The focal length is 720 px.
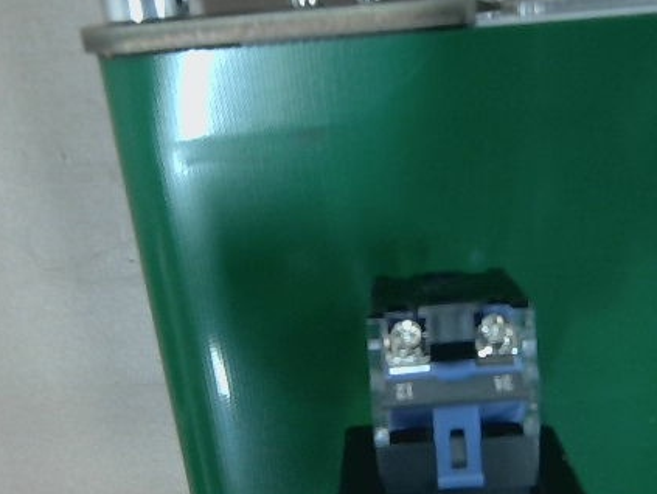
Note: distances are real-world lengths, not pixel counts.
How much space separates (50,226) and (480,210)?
145 mm

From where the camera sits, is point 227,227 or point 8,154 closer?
point 227,227

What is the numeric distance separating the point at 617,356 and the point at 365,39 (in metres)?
0.099

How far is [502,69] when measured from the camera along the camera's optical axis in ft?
0.489

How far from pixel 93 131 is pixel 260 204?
0.091m

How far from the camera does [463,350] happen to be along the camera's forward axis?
0.131 m

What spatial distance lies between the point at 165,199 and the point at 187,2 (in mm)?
42

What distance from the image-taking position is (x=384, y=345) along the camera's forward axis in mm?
132

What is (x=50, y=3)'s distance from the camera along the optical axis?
213 millimetres

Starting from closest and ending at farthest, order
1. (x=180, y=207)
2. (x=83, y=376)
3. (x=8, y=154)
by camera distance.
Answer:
(x=180, y=207) < (x=8, y=154) < (x=83, y=376)

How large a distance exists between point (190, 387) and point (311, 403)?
0.029 metres

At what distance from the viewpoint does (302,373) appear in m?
0.176

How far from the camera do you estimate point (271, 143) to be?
0.510ft

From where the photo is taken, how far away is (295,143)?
155 millimetres

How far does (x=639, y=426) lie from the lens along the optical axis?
0.182 m

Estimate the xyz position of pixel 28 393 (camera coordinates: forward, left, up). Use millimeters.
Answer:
(262, 103, -50)

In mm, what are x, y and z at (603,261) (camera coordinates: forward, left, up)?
(165, -65, -4)

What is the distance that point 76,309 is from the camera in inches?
9.83

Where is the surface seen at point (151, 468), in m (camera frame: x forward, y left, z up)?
(0.274, 0.064, -0.081)

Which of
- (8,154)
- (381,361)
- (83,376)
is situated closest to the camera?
(381,361)

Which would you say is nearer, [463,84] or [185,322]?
[463,84]

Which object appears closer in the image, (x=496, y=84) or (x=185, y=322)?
(x=496, y=84)
